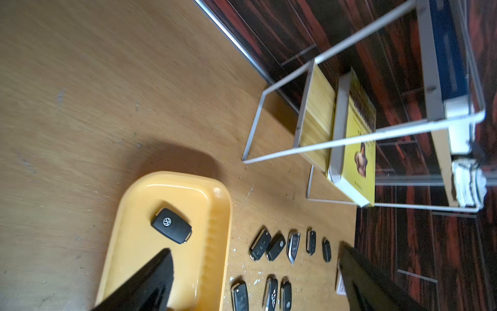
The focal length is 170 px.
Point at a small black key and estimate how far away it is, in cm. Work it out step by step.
Pixel: (168, 223)
Edge pixels: (155, 214), (189, 238)
Size in the image = √((189 − 155)² + (238 − 214)²) = 42 px
Real size ≈ 7.0 cm
Depth = focal length × real size ÷ size in the image = 170 × 7.0 ÷ 42 = 28.3 cm
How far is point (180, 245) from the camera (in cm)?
31.8
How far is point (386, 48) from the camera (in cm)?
36.3
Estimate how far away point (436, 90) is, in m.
0.183
